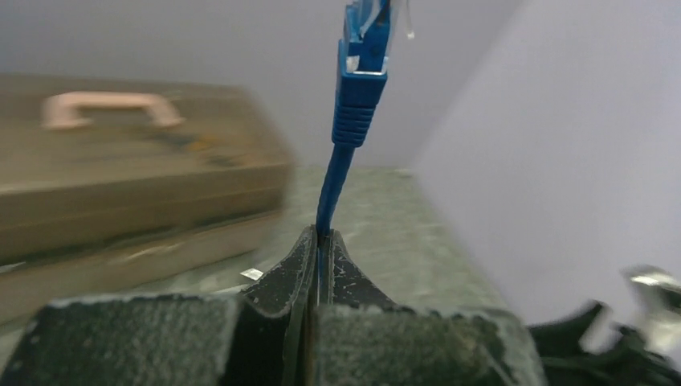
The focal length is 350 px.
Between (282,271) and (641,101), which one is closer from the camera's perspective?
(282,271)

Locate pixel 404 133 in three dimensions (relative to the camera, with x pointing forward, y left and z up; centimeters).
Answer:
(93.0, -17.3, 16.6)

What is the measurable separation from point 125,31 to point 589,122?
2.679ft

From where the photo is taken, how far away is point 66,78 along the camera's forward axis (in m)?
0.400

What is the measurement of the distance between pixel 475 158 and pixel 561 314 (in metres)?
0.398

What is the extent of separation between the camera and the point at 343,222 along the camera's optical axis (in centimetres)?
74.1

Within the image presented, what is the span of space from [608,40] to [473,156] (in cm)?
35.0

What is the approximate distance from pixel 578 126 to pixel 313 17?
0.554 metres

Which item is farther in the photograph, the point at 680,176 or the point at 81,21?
the point at 680,176

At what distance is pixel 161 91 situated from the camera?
46.2 centimetres

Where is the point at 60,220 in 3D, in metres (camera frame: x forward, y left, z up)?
(0.337, 0.274, -0.025)

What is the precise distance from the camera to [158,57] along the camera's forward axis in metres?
0.534

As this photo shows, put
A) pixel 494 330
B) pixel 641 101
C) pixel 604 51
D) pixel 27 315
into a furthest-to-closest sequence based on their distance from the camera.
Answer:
pixel 604 51 → pixel 641 101 → pixel 27 315 → pixel 494 330

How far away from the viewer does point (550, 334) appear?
14.86 inches

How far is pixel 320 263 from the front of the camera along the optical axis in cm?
10.4

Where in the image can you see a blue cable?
(331, 181)

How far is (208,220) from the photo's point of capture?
463 mm

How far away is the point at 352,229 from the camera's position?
0.736 meters
